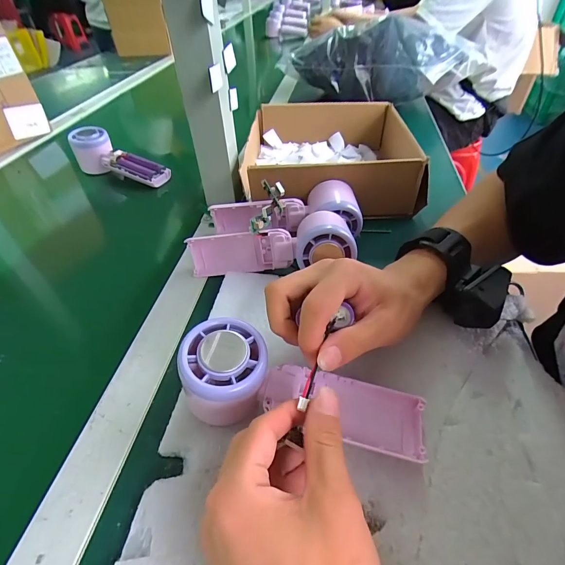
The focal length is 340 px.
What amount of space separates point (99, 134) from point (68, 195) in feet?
0.929

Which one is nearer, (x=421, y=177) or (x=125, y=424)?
(x=125, y=424)

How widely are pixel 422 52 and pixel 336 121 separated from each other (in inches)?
8.66

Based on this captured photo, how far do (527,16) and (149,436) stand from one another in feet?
4.572

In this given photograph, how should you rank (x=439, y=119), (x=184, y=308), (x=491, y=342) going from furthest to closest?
(x=439, y=119), (x=184, y=308), (x=491, y=342)

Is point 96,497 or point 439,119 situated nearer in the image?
point 96,497

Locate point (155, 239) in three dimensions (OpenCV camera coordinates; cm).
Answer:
(-49.5, -16.6, 131.5)

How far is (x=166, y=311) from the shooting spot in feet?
1.067

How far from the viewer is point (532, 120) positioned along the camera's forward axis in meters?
2.181

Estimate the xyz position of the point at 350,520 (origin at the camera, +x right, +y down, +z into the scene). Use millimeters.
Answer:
(28, 98, 138)

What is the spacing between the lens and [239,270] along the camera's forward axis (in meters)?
0.358

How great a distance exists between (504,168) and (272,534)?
381 mm

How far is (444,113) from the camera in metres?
1.186

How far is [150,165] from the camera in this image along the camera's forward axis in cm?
50.3

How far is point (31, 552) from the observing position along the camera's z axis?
197 millimetres

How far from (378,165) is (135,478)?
0.358 metres

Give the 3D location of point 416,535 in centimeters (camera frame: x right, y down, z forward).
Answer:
(7.6, 14.3, 19.1)

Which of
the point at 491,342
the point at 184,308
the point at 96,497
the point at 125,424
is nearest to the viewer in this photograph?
the point at 96,497

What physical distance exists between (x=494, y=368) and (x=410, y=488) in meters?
0.117

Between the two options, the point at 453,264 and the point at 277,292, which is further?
the point at 453,264

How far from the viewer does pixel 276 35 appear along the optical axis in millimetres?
1341

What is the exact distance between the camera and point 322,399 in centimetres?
18.2

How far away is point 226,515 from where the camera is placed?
0.139m
